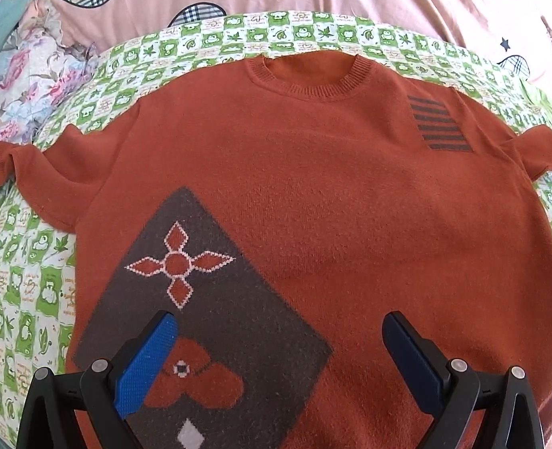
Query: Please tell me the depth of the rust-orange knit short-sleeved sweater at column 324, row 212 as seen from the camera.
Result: roughly 0.167 m
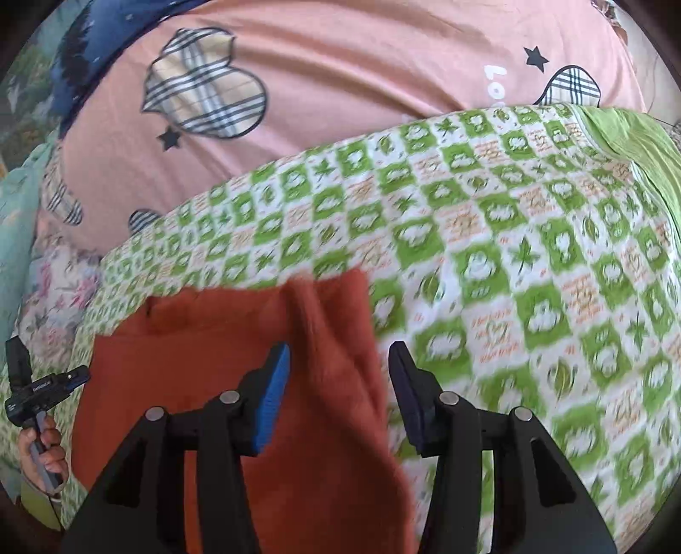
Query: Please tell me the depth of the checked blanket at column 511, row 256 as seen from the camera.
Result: roughly 0.173 m
